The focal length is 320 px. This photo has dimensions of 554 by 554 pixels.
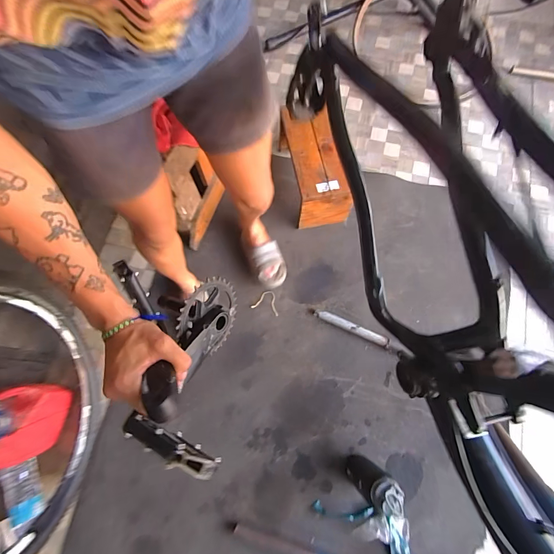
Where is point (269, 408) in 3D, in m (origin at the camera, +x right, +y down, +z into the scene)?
(-0.026, 0.447, 1.076)

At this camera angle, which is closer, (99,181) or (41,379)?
(99,181)

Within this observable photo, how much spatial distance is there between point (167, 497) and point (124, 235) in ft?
3.142

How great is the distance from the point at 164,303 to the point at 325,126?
0.936 meters

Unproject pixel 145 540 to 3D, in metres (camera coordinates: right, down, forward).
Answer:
(-0.408, 0.818, 0.965)

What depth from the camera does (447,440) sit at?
0.406 metres

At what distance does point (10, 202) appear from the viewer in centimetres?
32.1

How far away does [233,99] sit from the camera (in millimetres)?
568

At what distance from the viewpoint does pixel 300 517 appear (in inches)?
38.50

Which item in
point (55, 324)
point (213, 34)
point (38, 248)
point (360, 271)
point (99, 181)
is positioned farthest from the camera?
point (360, 271)

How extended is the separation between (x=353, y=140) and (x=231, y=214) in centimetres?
66.6

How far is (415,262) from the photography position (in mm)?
1294

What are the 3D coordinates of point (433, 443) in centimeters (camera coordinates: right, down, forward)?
(51.2, 54.7, 105.6)

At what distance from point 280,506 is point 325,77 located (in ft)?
3.702

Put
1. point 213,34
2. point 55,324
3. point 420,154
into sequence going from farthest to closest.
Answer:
1. point 420,154
2. point 55,324
3. point 213,34

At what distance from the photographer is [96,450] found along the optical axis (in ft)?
3.399

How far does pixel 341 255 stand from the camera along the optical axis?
1.283 meters

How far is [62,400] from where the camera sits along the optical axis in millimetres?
1023

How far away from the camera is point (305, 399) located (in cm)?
108.7

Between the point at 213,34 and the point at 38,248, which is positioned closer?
the point at 38,248

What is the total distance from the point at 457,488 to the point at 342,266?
813 millimetres

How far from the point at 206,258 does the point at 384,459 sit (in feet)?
3.090
